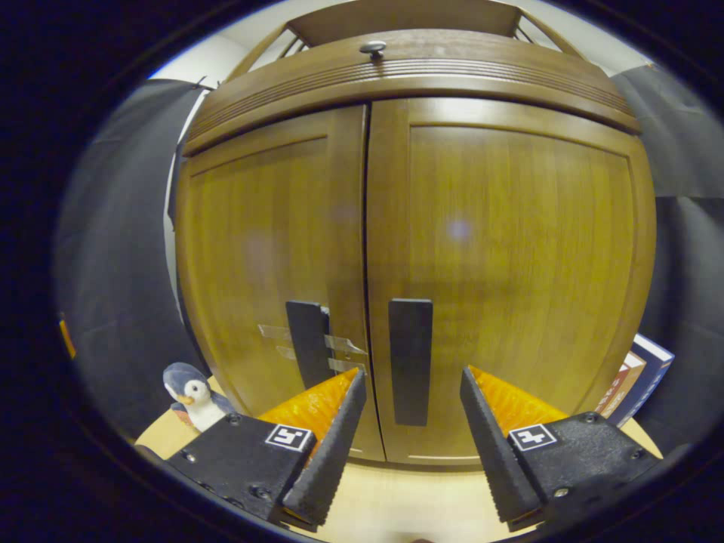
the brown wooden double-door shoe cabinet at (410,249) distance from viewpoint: 18 cm
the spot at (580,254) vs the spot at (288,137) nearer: the spot at (580,254)
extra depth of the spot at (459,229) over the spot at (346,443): 8 cm
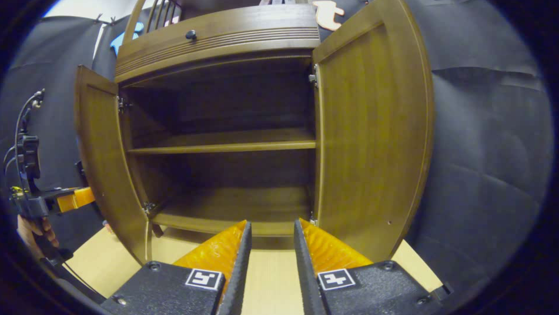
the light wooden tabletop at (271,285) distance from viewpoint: 41 cm
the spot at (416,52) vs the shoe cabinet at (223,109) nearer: the spot at (416,52)
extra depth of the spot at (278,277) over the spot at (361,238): 21 cm
